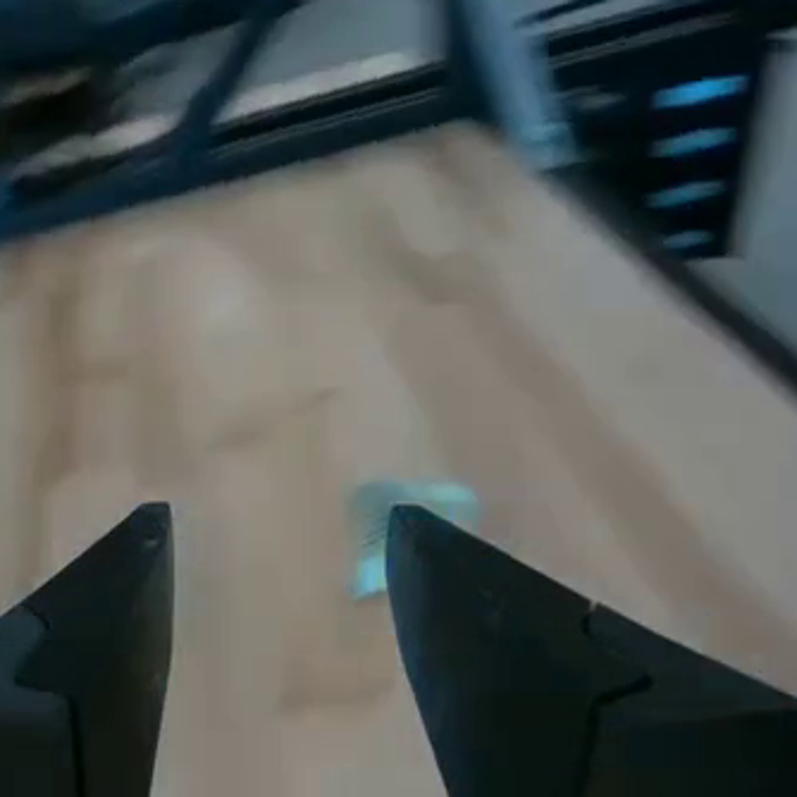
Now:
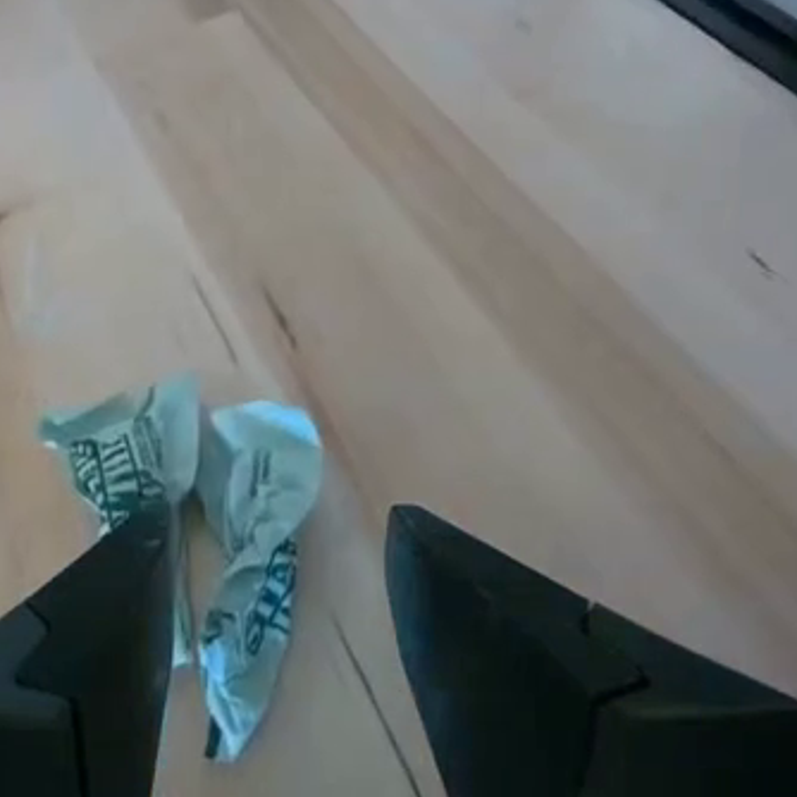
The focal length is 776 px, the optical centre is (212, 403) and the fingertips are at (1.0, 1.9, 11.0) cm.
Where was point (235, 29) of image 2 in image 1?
[454, 311]
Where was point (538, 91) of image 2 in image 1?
[615, 349]
